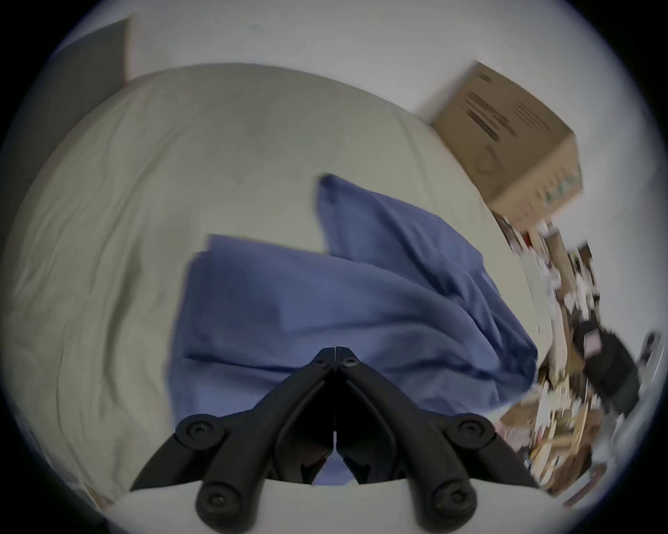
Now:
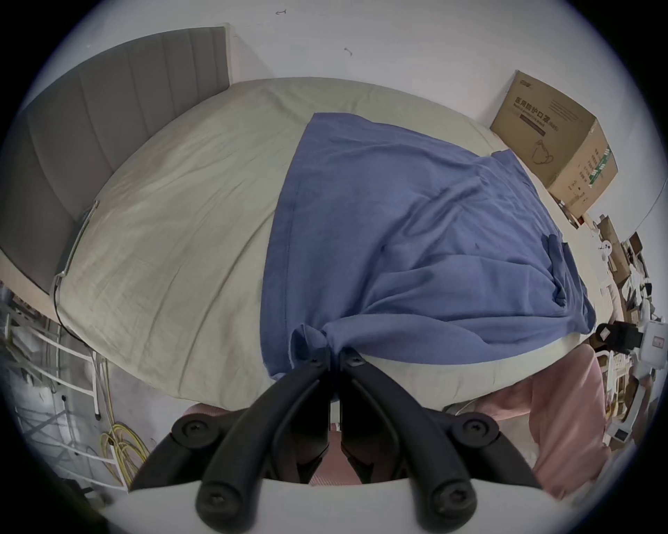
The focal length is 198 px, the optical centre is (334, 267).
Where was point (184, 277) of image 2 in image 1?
out of view
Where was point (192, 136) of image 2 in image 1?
out of view
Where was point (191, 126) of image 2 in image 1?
out of view
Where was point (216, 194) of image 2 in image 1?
out of view
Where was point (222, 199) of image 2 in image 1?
out of view
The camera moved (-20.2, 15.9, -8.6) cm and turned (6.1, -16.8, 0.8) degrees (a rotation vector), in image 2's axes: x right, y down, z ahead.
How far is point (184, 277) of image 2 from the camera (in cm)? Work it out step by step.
Same point in image 1: out of view, so can't triangulate
Depth by eye ≈ 14.8 cm
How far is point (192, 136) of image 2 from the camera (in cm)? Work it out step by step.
Same point in image 1: out of view, so can't triangulate
Depth by eye ≈ 28.4 cm
